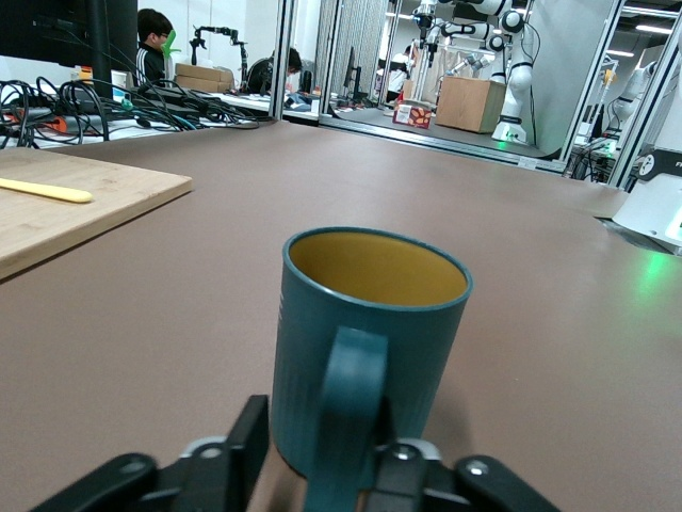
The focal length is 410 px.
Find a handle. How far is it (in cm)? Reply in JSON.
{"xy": [358, 357], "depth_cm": 12.9}
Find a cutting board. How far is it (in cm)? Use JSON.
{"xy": [38, 226], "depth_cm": 33.2}
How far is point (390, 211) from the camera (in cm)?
61.1
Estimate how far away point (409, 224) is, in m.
0.56
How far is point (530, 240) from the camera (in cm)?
59.1
